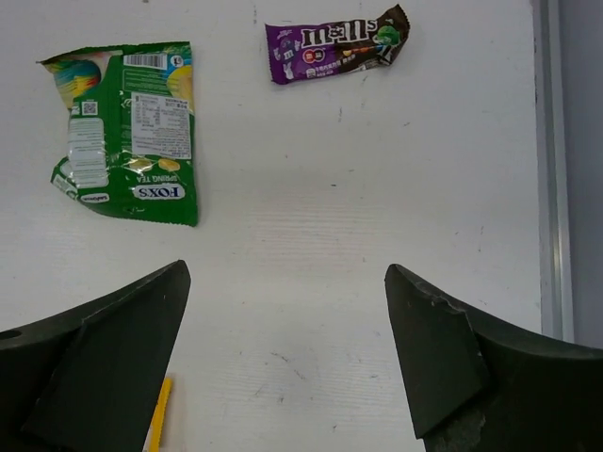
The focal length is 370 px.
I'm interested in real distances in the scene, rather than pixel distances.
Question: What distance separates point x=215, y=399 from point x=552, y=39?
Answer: approx. 47.4 centimeters

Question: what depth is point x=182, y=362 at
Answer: approx. 32.4 centimeters

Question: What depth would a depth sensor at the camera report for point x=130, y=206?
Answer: approx. 33.0 centimeters

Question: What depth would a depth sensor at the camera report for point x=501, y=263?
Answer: approx. 33.1 centimeters

